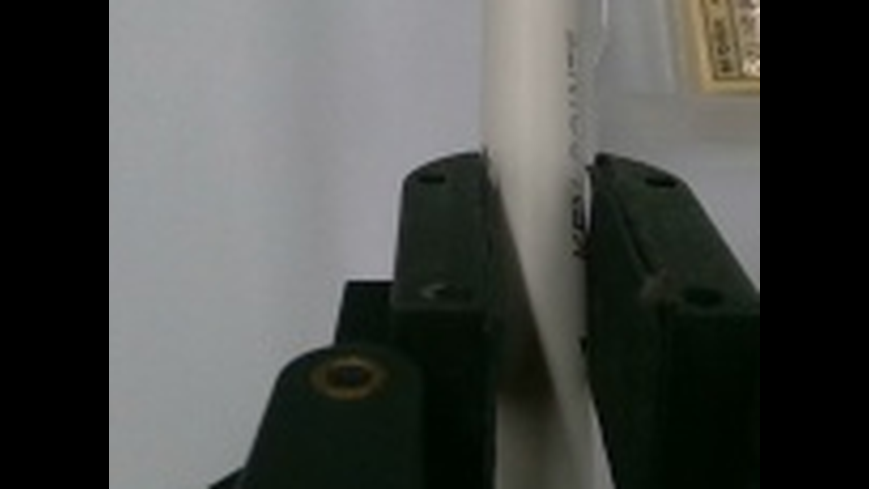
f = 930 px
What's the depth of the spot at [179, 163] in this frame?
Approx. 175 mm.
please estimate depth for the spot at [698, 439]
Approx. 72 mm.
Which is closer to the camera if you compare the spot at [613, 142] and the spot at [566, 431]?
The spot at [566, 431].
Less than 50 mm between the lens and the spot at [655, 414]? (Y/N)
N.
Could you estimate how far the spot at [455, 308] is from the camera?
Approx. 72 mm.
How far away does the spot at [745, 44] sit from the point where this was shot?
Approx. 168 mm.
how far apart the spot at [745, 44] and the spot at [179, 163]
Approx. 108 mm.
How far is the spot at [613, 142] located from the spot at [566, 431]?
Approx. 98 mm.
